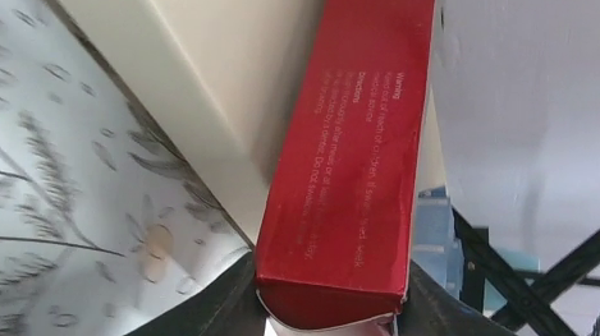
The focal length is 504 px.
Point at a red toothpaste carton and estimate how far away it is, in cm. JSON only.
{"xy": [364, 114], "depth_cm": 14.9}
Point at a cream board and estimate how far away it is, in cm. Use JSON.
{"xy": [205, 12], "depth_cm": 12.3}
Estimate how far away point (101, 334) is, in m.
0.13
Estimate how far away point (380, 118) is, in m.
0.15
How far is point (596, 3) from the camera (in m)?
0.40
